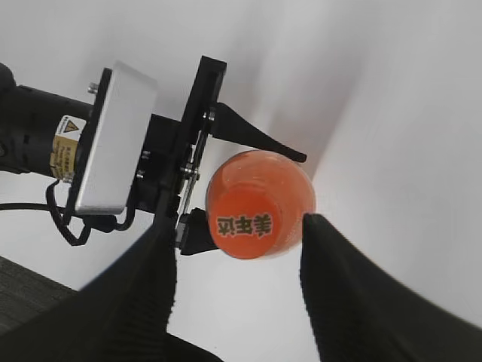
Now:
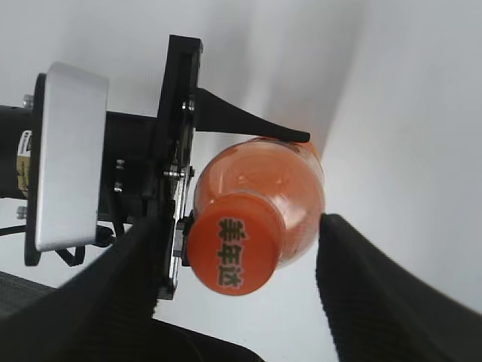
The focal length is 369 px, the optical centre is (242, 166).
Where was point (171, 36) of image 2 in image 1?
[203, 57]
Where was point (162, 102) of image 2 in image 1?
[187, 109]
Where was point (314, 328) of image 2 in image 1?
[282, 341]
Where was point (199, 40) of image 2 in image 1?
[225, 64]
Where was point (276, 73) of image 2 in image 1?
[281, 103]
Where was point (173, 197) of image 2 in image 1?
[179, 194]
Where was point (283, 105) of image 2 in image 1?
[283, 132]
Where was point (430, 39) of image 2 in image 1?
[416, 95]
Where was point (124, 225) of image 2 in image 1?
[136, 210]
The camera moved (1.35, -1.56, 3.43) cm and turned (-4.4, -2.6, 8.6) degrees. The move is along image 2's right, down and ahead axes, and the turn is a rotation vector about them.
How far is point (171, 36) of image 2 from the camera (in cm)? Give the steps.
Same point in image 1: (203, 57)
Lens distortion: small
Corrected for the turn = (203, 57) rotated by (4.4, 2.6, -8.6) degrees = (201, 32)
Disparity in x = 201 − 171 = 30 px
Pixels from centre = 201 − 242 = -41 px
Depth = (focal length × move right − pixels from centre × move ahead) ÷ disparity = (369 × 1.35 − (-41) × 3.43) ÷ 30 = (498.15 − (-140.63)) ÷ 30 = 638.78 ÷ 30 = 21.3 cm
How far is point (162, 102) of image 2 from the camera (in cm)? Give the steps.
Same point in image 1: (187, 109)
Lens distortion: small
Corrected for the turn = (187, 109) rotated by (4.4, 2.6, -8.6) degrees = (193, 88)
Disparity in x = 193 − 162 = 31 px
Pixels from centre = 193 − 242 = -49 px
Depth = (focal length × move right − pixels from centre × move ahead) ÷ disparity = (369 × 1.35 − (-49) × 3.43) ÷ 31 = (498.15 − (-168.07)) ÷ 31 = 666.22 ÷ 31 = 21.5 cm
